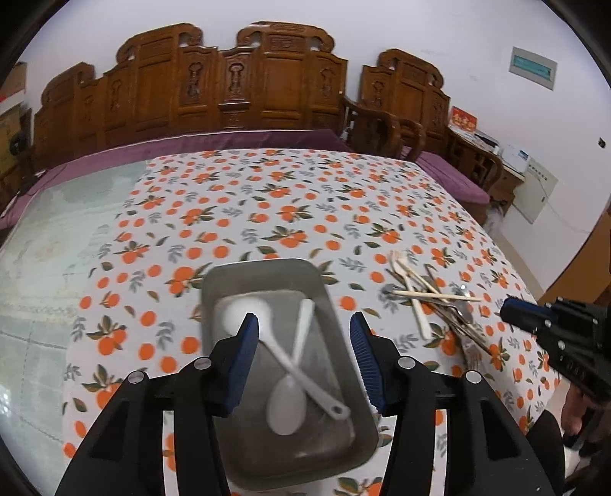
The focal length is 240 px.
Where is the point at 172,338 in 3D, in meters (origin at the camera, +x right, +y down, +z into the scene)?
(-0.145, 0.086, 0.216)

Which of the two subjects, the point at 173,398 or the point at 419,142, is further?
the point at 419,142

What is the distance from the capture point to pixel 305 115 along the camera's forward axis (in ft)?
3.56

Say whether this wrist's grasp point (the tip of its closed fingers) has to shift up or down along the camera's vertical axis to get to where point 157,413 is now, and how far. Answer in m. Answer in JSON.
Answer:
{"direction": "down", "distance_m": 0.019}

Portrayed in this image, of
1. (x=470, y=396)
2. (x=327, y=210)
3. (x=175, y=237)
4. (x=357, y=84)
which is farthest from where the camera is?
(x=357, y=84)

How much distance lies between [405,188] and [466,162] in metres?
1.06

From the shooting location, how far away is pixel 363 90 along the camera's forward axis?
42.19 inches

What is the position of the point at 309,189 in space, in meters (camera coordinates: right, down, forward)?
(0.008, -0.140, 0.459)

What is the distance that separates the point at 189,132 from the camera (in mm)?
984

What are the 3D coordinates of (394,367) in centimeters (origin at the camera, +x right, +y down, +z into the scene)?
(3.3, 4.0, 7.5)

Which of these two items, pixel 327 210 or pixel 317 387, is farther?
pixel 327 210

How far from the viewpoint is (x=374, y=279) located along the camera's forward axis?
31.8cm

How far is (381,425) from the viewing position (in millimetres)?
183

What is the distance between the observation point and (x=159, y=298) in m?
0.25

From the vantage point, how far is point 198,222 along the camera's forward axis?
349 mm

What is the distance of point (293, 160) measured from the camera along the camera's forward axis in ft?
1.82

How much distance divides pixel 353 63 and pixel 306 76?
312 millimetres

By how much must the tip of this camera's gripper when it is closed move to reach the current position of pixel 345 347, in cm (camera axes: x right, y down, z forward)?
(3.5, 4.1, 6.0)

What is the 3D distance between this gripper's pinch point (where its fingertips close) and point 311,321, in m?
0.13

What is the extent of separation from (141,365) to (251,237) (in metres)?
0.23

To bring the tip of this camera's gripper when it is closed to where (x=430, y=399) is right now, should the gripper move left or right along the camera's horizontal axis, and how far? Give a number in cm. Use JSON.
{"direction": "right", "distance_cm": 3.9}

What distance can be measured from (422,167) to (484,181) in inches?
21.10

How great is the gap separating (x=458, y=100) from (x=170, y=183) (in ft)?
6.11

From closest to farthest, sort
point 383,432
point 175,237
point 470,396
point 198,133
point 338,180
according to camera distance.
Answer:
point 470,396 → point 383,432 → point 175,237 → point 338,180 → point 198,133

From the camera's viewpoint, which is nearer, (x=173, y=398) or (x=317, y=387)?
(x=173, y=398)

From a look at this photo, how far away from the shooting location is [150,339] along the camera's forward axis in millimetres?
208

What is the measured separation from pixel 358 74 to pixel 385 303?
4.500ft
